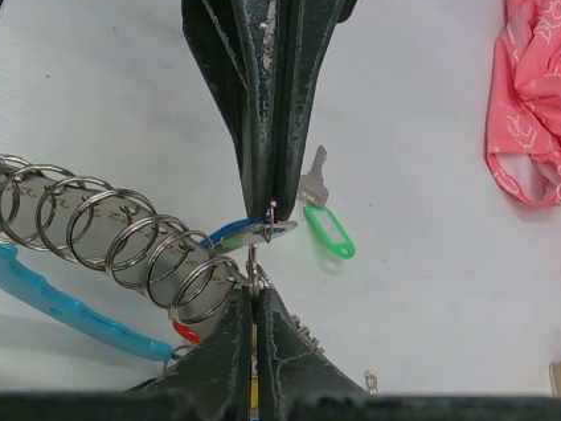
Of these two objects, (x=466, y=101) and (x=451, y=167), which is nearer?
(x=451, y=167)

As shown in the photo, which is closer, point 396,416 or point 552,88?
point 396,416

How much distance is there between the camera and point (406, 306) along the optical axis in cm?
37.3

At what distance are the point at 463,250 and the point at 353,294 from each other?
0.136 meters

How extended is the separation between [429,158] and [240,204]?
207mm

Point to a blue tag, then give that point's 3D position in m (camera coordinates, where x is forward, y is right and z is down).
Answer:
[237, 234], at (0.147, -0.012, 0.007)

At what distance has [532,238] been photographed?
0.503m

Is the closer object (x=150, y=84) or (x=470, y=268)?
(x=150, y=84)

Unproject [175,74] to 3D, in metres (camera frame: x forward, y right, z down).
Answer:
(0.329, -0.067, -0.085)

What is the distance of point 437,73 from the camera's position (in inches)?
20.11

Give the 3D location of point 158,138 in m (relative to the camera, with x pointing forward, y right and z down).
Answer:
(0.305, -0.072, -0.042)

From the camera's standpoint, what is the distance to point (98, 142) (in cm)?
28.2

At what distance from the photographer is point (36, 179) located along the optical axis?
4.71 inches

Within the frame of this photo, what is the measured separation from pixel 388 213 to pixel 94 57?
0.763 feet

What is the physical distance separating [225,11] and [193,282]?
78 mm

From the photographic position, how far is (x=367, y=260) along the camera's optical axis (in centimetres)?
36.7

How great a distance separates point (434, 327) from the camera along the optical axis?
382 millimetres

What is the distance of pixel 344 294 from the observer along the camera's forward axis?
344mm
